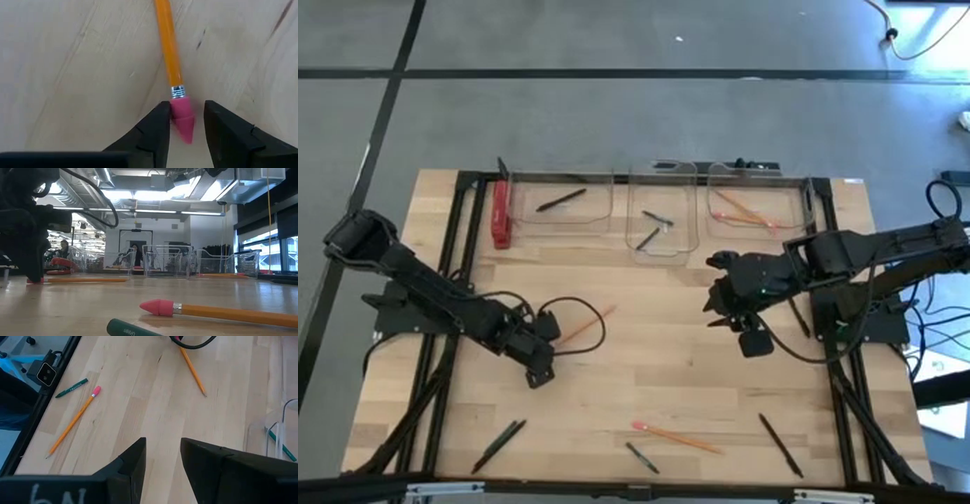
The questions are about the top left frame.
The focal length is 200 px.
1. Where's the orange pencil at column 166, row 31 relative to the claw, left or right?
For the orange pencil at column 166, row 31, it's left.
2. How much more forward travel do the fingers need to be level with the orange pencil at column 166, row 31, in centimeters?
Approximately 1.2cm.
